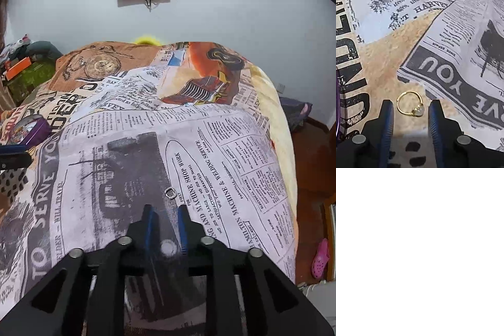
The depth at pixel (447, 69) is 14.8 cm.
The depth of pixel (476, 124) is 13.5 cm.
Between pixel (389, 72) and pixel (412, 22), the one more in the foreground is pixel (389, 72).
In camera coordinates, pixel (398, 156) has a depth of 11.1 cm.
The camera is separated from pixel (459, 20) by 18.8 cm.
From the lens, pixel (355, 13) is about 18.8 cm away.
Going straight from pixel (412, 22) to pixel (447, 69) covers 6.8 cm.
